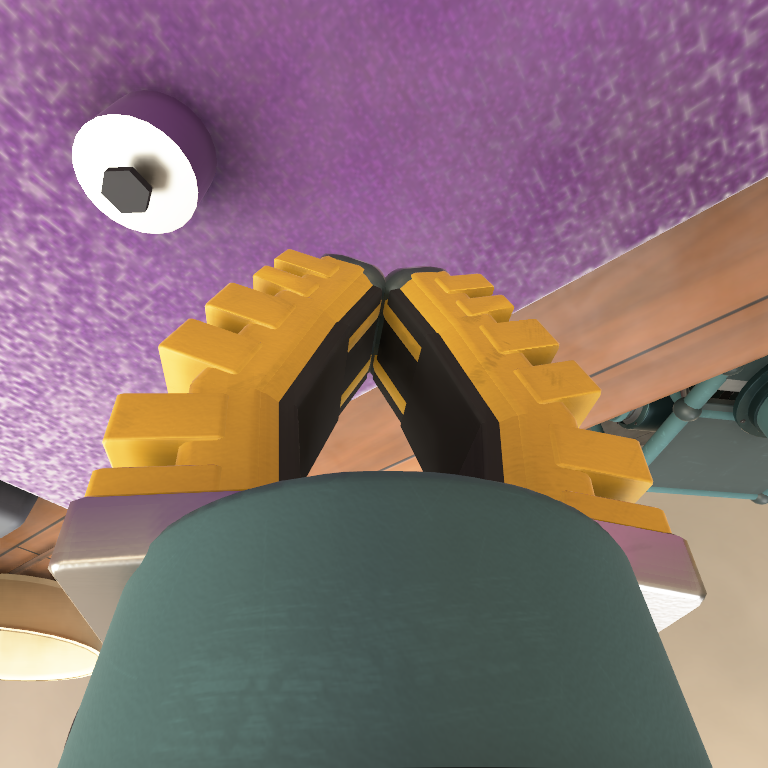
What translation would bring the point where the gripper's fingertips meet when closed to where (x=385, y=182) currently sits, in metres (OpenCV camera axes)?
(0.002, -0.062, 0.057)

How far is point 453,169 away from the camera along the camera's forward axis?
6.79 inches

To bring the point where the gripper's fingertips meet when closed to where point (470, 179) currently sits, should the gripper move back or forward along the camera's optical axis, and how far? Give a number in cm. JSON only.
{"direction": "forward", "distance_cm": 5.7}

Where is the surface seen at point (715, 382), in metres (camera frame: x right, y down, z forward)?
(0.435, -0.002, 0.628)

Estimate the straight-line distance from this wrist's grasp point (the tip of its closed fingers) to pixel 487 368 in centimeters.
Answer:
3.6

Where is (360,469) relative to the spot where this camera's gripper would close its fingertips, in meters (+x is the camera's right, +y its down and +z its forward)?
(-0.015, 0.071, 0.215)

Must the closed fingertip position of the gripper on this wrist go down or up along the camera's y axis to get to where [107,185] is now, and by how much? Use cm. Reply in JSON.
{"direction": "up", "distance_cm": 4.6}

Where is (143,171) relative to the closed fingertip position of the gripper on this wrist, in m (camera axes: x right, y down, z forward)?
(-0.071, -0.053, 0.027)

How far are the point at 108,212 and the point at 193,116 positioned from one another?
0.04 m

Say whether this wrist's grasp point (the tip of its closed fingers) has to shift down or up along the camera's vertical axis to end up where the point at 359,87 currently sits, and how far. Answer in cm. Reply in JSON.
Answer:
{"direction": "up", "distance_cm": 8.4}

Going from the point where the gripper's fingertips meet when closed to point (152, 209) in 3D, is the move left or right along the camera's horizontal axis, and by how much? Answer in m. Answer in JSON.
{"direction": "left", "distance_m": 0.073}

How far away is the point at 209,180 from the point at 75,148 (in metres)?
0.04

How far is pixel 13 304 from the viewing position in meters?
0.21

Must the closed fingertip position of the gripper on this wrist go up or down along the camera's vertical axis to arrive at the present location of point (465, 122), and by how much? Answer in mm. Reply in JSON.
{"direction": "up", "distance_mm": 77}

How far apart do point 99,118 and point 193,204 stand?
0.03 m

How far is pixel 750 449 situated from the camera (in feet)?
2.42

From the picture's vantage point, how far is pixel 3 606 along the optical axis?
0.40 m

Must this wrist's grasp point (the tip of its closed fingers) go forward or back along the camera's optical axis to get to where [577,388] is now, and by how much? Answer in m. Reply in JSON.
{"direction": "back", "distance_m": 0.030}

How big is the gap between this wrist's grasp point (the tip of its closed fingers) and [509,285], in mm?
110

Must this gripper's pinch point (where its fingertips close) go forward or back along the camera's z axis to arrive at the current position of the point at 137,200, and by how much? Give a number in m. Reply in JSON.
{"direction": "forward", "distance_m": 0.024}
